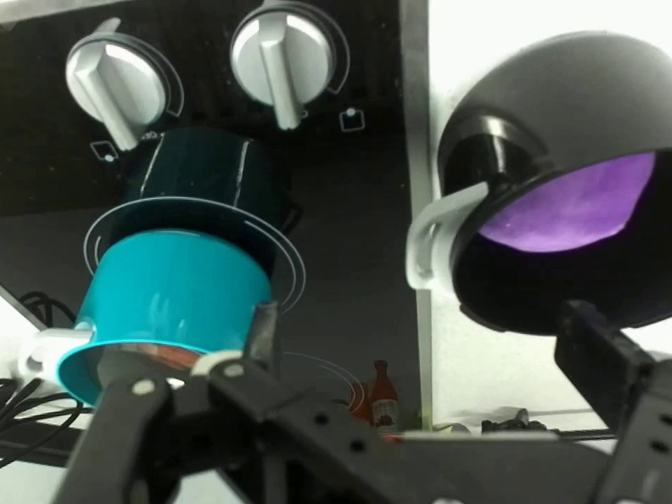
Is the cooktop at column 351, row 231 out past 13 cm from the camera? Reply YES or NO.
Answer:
YES.
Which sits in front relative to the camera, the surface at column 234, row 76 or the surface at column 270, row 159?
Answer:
The surface at column 234, row 76.
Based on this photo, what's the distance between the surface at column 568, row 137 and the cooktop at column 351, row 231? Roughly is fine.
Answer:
16 cm.
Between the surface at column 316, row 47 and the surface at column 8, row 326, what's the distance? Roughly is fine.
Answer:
36 cm.
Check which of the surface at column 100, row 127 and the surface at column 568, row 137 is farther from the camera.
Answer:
The surface at column 100, row 127.
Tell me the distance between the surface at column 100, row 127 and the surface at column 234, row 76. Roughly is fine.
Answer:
8 cm.
